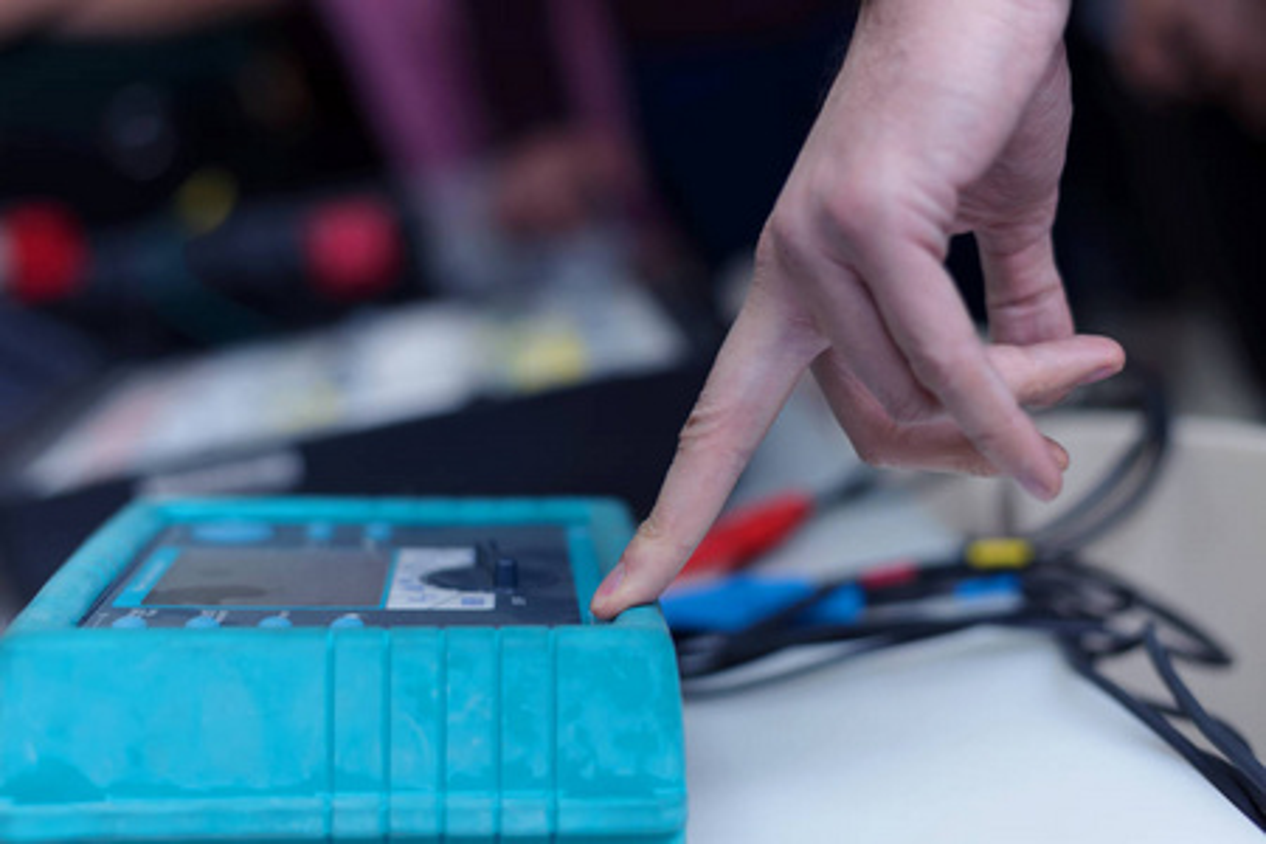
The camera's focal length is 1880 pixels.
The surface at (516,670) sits 0.456m from the camera.
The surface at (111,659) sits 0.448m from the camera.
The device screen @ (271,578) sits 0.509m from the camera.
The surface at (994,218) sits 0.507m from the camera.
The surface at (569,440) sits 0.703m from the camera.
